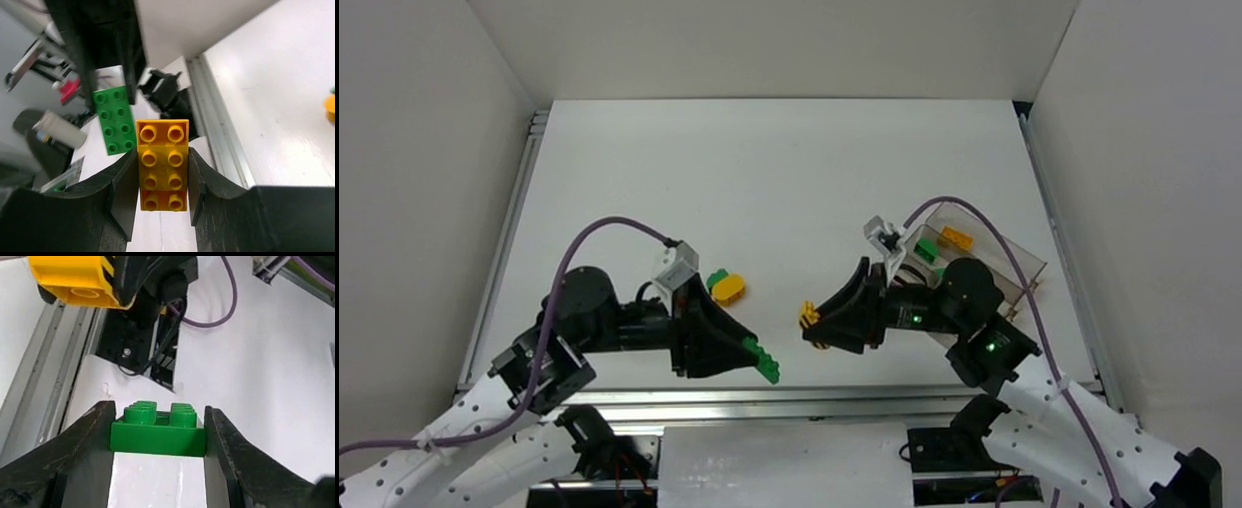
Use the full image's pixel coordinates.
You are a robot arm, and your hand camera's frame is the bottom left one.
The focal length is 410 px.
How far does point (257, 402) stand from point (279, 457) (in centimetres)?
9.0

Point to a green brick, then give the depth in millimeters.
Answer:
[157, 428], 136 millimeters

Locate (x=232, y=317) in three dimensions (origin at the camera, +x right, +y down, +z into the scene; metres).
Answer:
(0.114, -0.113, 0.714)

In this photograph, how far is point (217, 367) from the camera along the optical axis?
24.85 inches

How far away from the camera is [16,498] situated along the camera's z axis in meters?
0.065

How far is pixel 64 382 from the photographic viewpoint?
1.604ft

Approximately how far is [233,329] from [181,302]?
0.119 m

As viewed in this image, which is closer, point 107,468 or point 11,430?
point 107,468

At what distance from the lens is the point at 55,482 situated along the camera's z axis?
0.080 metres

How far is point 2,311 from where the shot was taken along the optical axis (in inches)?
18.86

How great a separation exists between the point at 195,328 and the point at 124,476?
284 mm

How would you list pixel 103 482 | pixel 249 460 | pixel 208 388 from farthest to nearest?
pixel 208 388, pixel 103 482, pixel 249 460

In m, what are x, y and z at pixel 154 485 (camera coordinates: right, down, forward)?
(-0.015, 0.119, 0.474)

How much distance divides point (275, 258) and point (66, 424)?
554 millimetres

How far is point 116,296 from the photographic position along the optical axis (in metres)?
0.181

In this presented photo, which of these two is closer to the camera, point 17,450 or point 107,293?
point 107,293

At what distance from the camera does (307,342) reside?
2.640ft

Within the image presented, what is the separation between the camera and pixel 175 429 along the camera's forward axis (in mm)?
136
